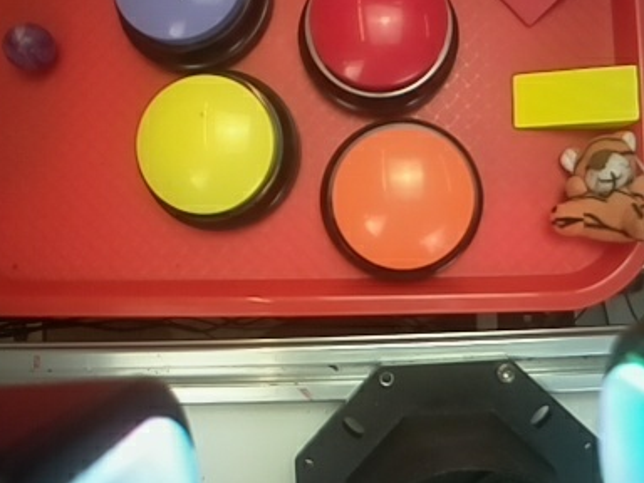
**Looking at the ball, how wide is it? Tell me briefly.**
29 mm wide.

